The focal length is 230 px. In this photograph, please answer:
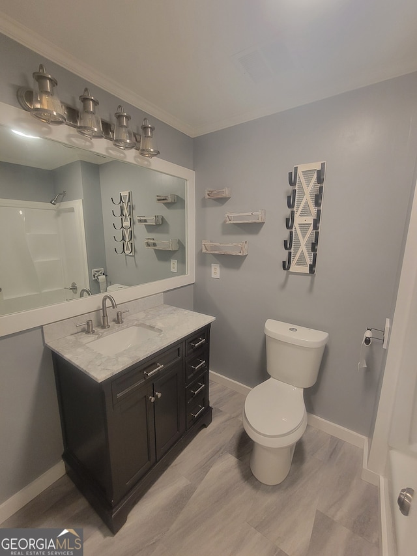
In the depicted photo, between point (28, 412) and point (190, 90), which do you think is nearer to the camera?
point (28, 412)

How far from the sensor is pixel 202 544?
1.16m

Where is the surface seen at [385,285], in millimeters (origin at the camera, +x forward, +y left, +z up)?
(1501, -1156, -47)

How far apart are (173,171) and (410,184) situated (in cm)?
168

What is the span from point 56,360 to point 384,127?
7.88 feet

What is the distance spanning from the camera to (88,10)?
101 cm

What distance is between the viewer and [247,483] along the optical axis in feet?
4.81

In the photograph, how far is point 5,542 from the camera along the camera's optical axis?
42.8 inches

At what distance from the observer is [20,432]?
1.28 meters

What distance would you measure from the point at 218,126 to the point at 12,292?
1.97 m

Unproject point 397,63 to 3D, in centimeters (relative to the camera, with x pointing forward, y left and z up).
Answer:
(129, -106, 120)

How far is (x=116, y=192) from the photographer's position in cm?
181

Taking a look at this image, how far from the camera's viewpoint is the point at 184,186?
219 centimetres

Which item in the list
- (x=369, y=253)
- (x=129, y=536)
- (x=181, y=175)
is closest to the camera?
(x=129, y=536)

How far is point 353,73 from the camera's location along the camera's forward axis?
139cm

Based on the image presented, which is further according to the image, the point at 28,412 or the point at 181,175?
the point at 181,175

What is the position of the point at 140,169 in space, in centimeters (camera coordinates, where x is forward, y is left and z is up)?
(182, 54, 86)

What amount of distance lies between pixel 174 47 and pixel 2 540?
102 inches

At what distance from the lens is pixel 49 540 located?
114 centimetres

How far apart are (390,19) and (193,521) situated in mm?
2661

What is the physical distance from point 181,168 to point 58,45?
3.48ft

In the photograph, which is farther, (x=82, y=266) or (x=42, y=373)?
(x=82, y=266)

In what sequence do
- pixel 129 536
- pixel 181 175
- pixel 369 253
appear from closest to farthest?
1. pixel 129 536
2. pixel 369 253
3. pixel 181 175
